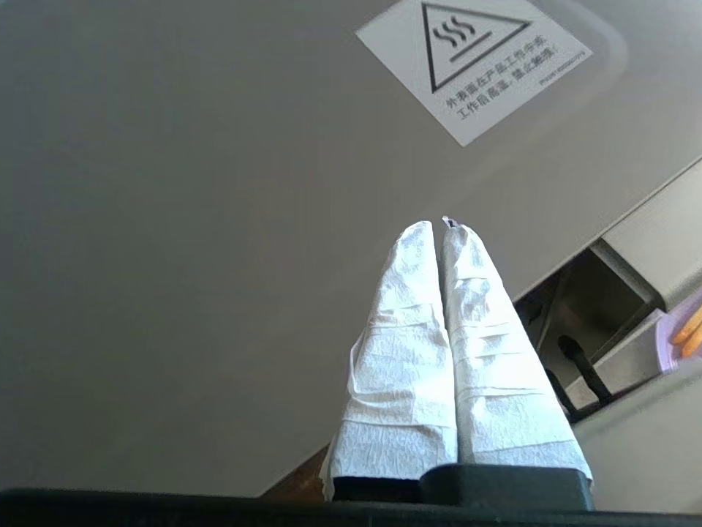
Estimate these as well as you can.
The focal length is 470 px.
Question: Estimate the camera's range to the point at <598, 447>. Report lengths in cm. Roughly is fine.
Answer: About 13 centimetres

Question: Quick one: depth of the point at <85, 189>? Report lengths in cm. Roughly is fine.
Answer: About 21 centimetres

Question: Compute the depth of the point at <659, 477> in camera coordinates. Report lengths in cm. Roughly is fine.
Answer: About 13 centimetres

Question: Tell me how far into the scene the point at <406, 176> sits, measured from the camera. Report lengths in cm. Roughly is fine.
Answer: About 18 centimetres

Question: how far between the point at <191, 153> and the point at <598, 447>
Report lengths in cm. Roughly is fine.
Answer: About 19 centimetres

